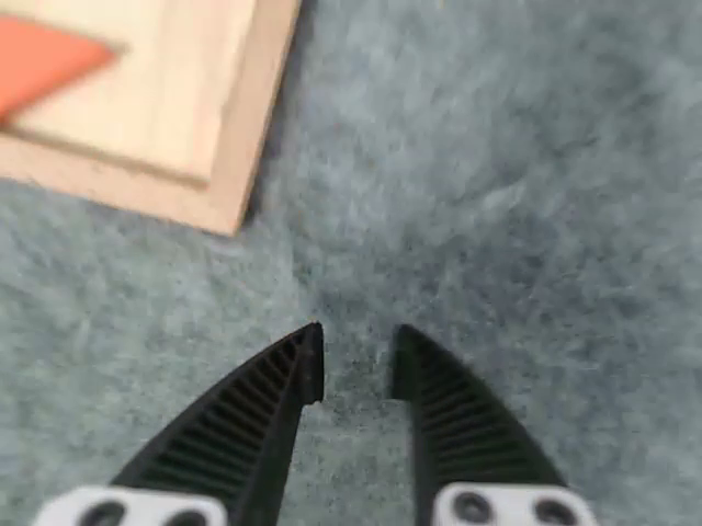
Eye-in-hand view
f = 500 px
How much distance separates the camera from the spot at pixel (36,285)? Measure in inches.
About 4.9 inches.
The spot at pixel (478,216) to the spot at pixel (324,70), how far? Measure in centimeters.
About 5.7 centimeters.
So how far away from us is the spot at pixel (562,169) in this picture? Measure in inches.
About 5.4 inches.
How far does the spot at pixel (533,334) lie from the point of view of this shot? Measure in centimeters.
About 14.1 centimeters.
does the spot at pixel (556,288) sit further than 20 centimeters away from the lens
No.
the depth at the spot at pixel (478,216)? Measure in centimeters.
About 13.6 centimeters.
